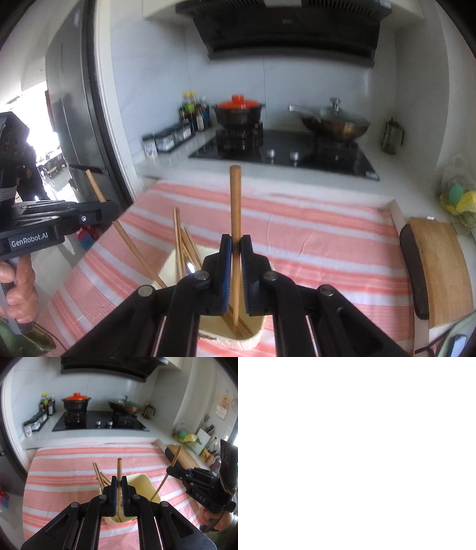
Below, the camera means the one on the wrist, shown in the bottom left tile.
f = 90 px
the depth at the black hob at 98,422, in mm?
609
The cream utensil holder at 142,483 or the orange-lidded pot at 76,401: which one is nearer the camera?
cream utensil holder
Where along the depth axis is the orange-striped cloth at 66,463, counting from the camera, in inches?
15.8
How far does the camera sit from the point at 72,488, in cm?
32.4
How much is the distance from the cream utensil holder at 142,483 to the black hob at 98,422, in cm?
50.6
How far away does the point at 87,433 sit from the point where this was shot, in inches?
21.1
